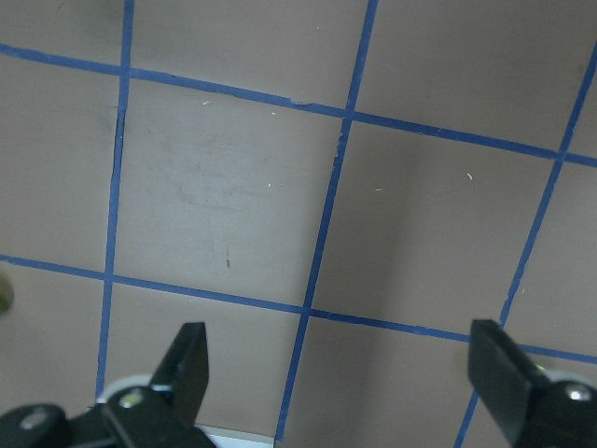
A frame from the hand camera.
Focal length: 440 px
### What is the Euclidean distance between pixel [543, 396] and pixel [68, 251]? (in millimeters) Digits only.
525

### Would you say pixel [543, 396] is behind pixel [68, 251], depth-wise, from the camera's view?
no

### Work out how far pixel [56, 41] is from the camera's viewpoint. (in millimeters) Digits only.
445

### How far apart, point to point, are pixel [188, 210] and pixel [257, 119]? (in millimeters) Digits only.
129

